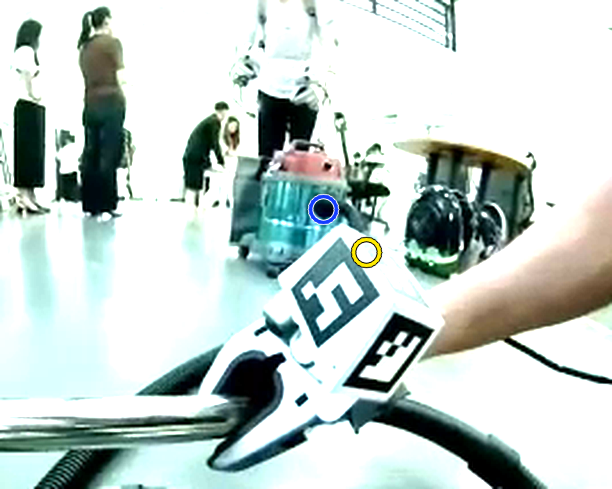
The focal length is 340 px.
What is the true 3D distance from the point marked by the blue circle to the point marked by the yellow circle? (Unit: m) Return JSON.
{"estimate_m": 1.019}

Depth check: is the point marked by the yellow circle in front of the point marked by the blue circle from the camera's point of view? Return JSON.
{"estimate": true}

